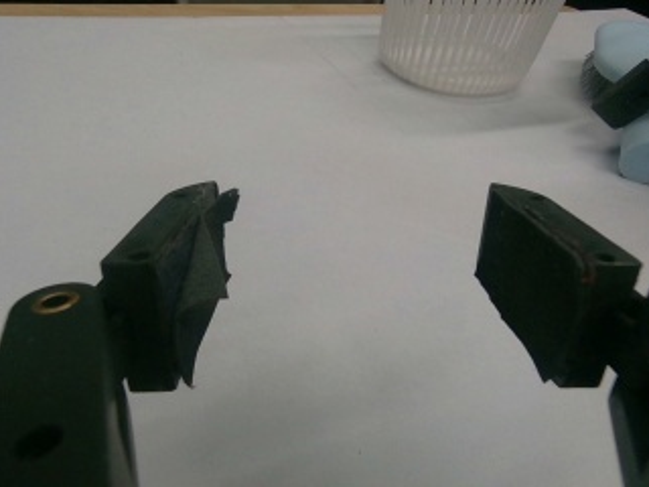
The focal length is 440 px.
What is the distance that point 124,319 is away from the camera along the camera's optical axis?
0.247 ft

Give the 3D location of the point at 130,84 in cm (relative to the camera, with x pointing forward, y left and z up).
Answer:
(28.5, 12.5, 10.3)

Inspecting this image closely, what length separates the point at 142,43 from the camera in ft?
1.091

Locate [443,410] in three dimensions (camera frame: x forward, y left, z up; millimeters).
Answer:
(147, -40, -56)

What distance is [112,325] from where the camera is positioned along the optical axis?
7.3cm

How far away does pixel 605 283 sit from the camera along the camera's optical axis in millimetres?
73

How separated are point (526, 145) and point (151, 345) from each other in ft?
0.937

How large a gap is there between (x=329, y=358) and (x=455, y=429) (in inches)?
1.88

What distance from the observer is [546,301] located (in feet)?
0.276

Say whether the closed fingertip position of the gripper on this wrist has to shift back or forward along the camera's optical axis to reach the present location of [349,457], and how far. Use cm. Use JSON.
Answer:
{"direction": "forward", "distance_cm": 2.5}

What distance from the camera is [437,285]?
0.190m

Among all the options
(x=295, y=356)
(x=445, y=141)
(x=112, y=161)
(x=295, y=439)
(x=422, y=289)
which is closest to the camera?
(x=295, y=439)

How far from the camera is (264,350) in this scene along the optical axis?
0.156 metres

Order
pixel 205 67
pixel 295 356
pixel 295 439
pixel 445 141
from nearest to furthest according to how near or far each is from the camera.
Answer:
pixel 295 439 → pixel 295 356 → pixel 445 141 → pixel 205 67

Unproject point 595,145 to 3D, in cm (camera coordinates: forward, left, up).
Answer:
(30.8, -19.3, 7.0)

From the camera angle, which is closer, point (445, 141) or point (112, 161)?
point (112, 161)

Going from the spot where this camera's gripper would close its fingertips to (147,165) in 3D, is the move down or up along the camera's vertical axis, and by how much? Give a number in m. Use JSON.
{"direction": "up", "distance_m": 0.035}

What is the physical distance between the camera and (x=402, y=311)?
177mm

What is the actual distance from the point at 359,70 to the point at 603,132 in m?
0.191

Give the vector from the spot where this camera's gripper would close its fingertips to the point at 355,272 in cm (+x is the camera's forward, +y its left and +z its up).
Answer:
(8.1, -0.7, -1.7)

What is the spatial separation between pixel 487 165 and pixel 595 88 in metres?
0.192

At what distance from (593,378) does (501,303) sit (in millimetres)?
25

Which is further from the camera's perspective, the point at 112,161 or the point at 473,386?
the point at 112,161

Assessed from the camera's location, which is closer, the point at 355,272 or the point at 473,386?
the point at 473,386

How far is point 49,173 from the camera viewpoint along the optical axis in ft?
0.691

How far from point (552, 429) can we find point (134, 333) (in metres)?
0.140

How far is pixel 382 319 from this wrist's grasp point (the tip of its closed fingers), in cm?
7.5
